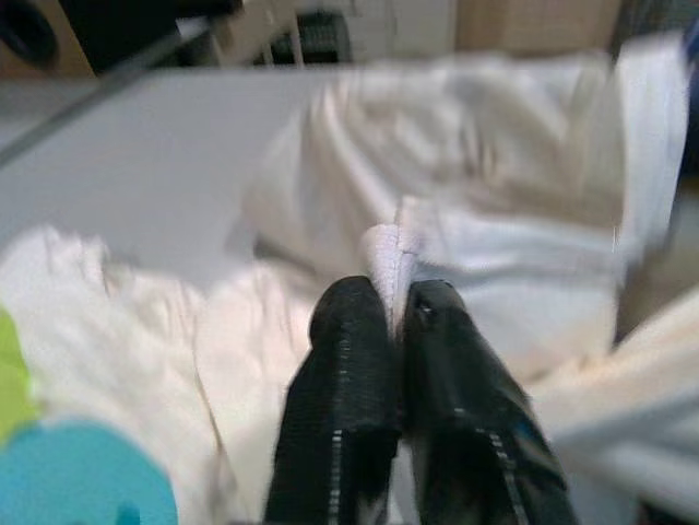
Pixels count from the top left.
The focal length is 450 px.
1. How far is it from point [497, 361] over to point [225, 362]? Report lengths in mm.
243 millimeters
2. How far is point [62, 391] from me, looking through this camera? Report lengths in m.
0.24 meters
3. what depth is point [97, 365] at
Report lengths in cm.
27 centimeters
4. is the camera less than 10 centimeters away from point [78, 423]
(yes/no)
no
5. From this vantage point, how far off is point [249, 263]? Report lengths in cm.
38 centimeters
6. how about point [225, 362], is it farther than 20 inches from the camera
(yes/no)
no
